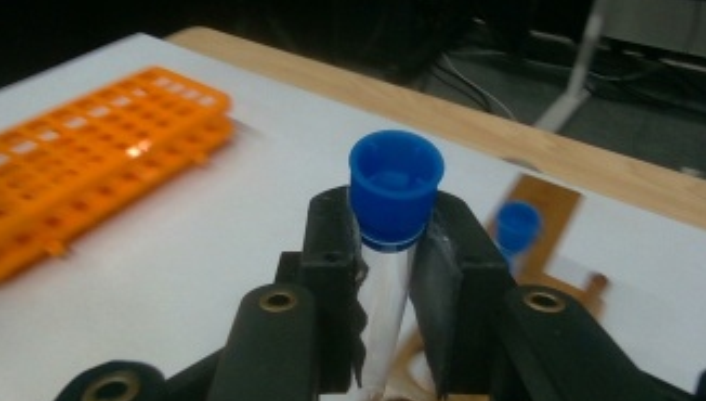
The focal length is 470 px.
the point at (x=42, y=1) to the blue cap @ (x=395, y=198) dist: 129.8cm
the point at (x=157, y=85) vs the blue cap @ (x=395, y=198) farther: The point at (x=157, y=85)
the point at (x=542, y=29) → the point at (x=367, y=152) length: 221.1cm
